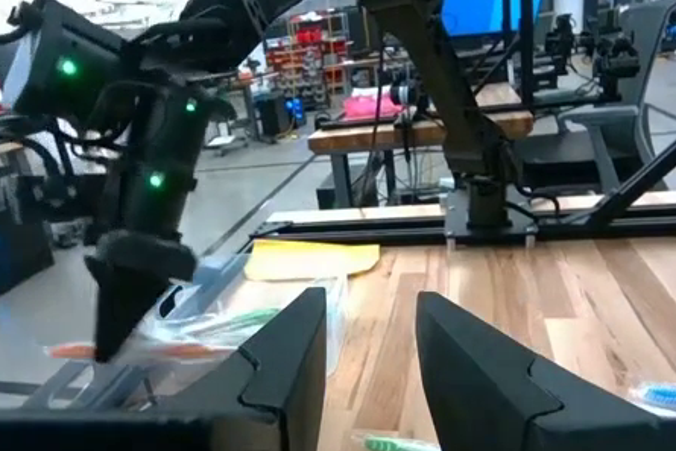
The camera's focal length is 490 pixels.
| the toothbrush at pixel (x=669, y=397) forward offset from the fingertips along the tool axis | 9.1 inches |
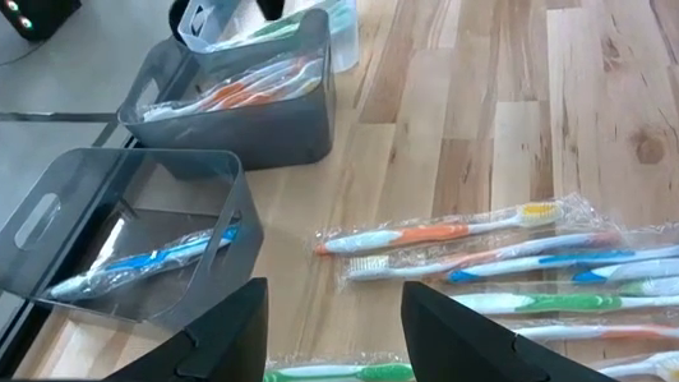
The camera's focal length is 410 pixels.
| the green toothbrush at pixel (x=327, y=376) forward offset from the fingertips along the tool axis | 5.2 inches |
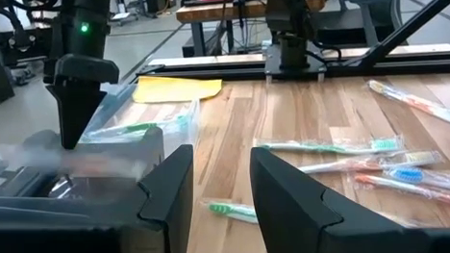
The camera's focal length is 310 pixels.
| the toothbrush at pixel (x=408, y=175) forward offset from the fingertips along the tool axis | 9.2 inches |
